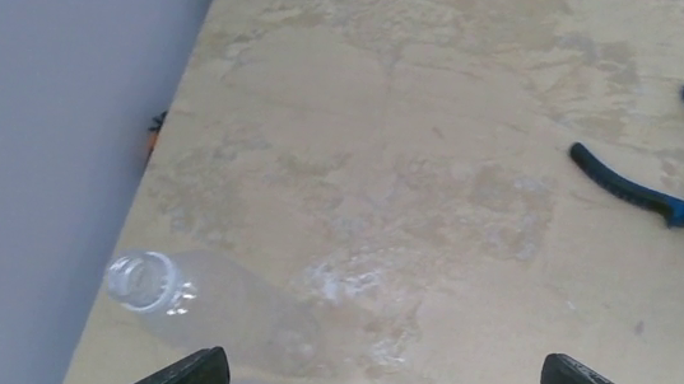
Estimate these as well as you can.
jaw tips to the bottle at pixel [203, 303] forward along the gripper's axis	110 mm
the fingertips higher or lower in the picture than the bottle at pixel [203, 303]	lower
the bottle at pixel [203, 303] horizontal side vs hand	left
